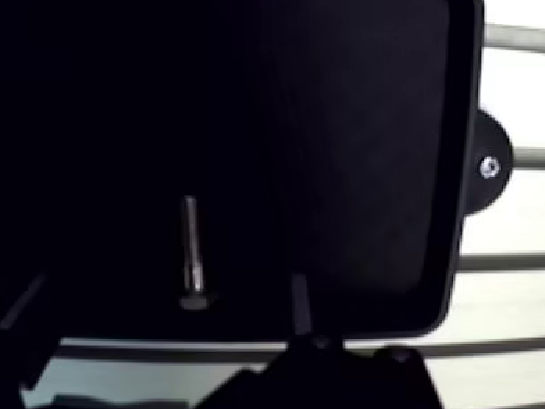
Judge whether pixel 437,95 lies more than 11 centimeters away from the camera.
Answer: Yes
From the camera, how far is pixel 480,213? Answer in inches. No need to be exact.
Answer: 9 inches
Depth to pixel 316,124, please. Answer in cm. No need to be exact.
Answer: 19 centimeters
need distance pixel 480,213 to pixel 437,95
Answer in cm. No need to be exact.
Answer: 6 centimeters
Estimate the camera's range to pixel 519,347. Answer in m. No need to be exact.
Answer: 0.25 meters
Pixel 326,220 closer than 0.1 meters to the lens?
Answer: No
